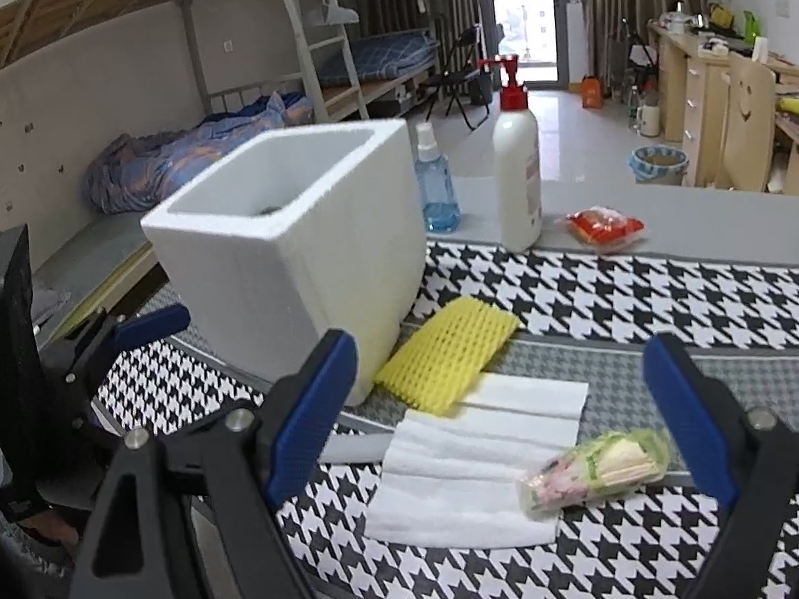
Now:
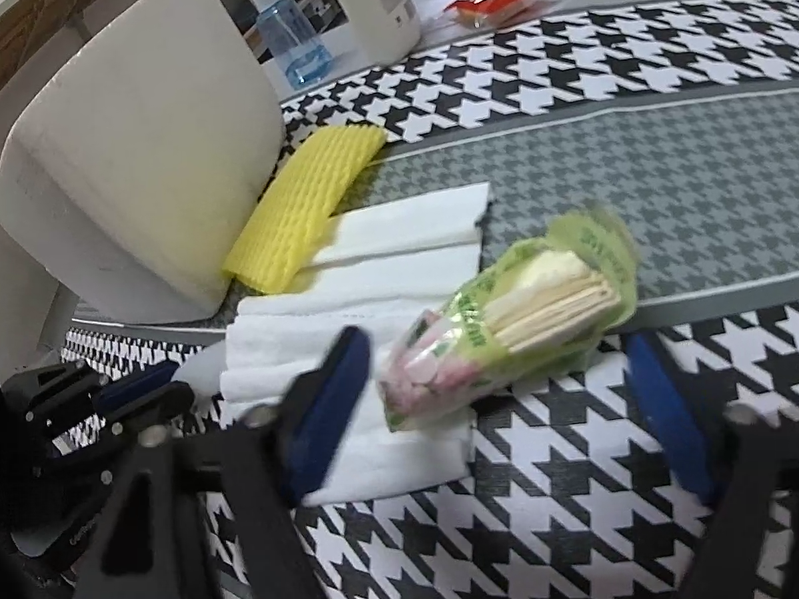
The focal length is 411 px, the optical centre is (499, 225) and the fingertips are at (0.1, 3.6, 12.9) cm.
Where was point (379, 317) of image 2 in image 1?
[514, 449]
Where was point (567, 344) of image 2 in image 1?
[625, 486]
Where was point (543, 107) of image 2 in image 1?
[626, 339]
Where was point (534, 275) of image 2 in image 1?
[618, 450]
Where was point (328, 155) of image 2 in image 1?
[479, 325]
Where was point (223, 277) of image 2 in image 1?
[372, 383]
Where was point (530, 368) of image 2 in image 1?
[603, 494]
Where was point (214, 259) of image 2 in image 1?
[372, 369]
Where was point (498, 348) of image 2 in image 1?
[600, 482]
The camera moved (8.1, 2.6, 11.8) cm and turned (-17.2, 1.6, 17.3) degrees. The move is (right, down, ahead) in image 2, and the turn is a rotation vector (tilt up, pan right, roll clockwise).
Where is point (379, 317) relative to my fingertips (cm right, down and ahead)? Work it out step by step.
Match in image 1: (514, 449)
Lens distortion: too large to triangulate
Estimated depth ≈ 15.2 cm
Right of the camera ≈ -4.7 cm
Down from the camera ≈ 3.6 cm
Offset = (right, down, depth) - fingertips = (-4.7, 3.6, 15.2) - (0.1, 3.6, 12.9) = (-4.8, 0.0, 2.3) cm
If I closed now, would that point be between the fingertips? no
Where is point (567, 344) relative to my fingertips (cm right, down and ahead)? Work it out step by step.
Match in image 1: (625, 486)
Lens distortion: too large to triangulate
Estimated depth ≈ 10.9 cm
Right of the camera ≈ 1.9 cm
Down from the camera ≈ 3.3 cm
Offset = (right, down, depth) - fingertips = (1.9, 3.3, 10.9) - (0.1, 3.6, 12.9) = (1.8, -0.3, -2.0) cm
If I closed now, would that point be between the fingertips? yes
